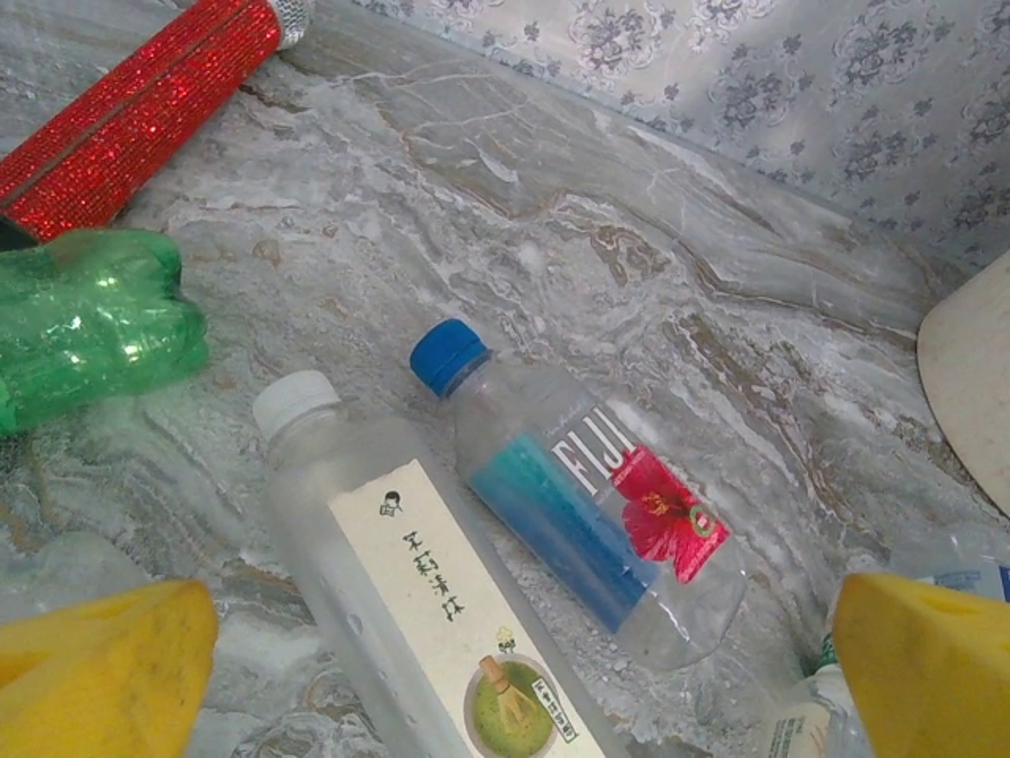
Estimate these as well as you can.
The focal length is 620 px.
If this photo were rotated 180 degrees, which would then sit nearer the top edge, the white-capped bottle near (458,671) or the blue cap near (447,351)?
the white-capped bottle

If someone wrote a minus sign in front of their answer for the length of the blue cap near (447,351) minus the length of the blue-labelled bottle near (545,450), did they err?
no

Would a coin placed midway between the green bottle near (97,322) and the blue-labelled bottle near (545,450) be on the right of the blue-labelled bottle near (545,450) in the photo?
no

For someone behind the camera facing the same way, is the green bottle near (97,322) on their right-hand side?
no

